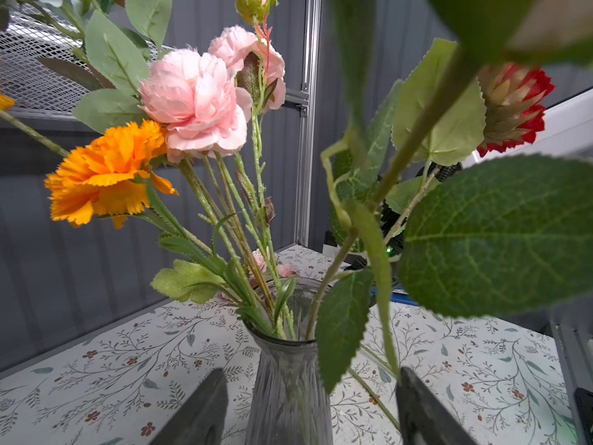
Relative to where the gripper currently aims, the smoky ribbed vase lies 2cm left and 17cm down.
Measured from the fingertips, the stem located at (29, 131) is 23cm away.
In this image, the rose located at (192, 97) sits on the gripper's left.
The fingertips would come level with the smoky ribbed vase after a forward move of 7cm.
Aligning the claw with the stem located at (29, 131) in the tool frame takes 19cm left and 7cm up.
